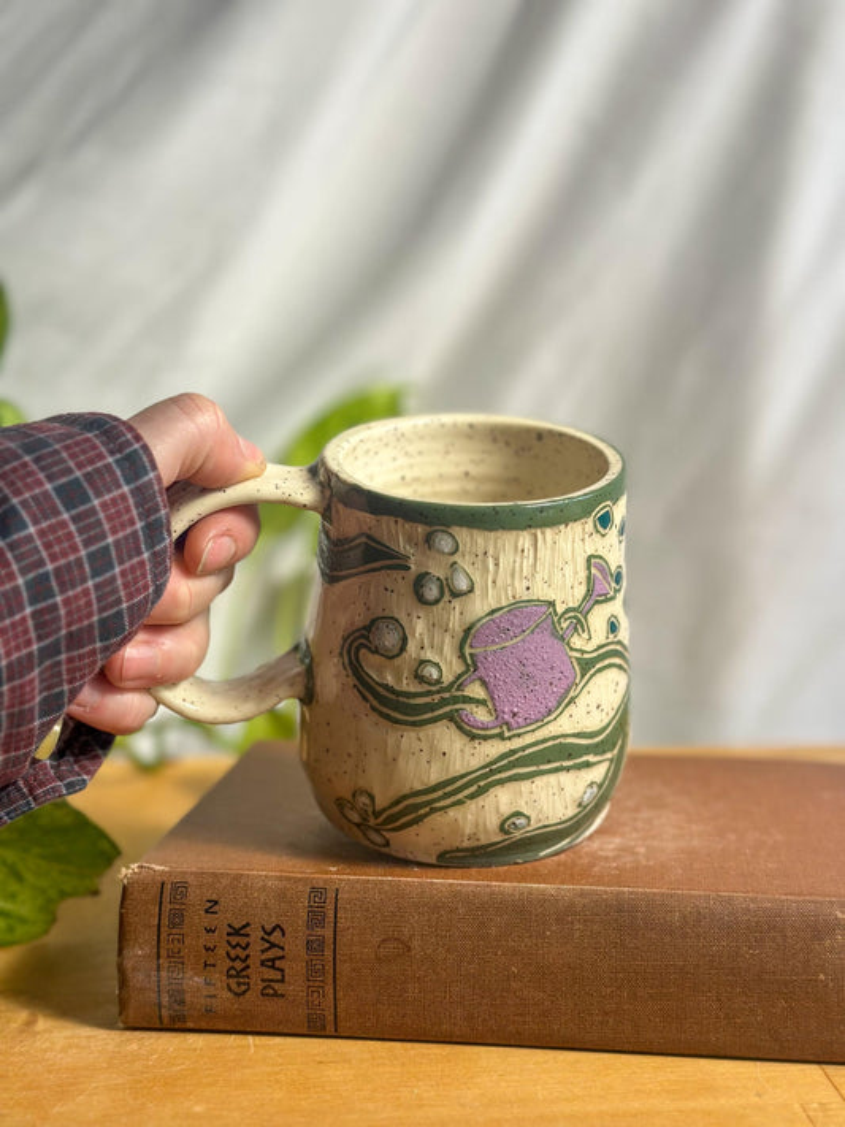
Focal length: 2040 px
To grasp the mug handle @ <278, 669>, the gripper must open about 47 millimetres.
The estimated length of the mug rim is 78 millimetres.
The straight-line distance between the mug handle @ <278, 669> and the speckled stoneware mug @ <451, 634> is 61 millimetres.
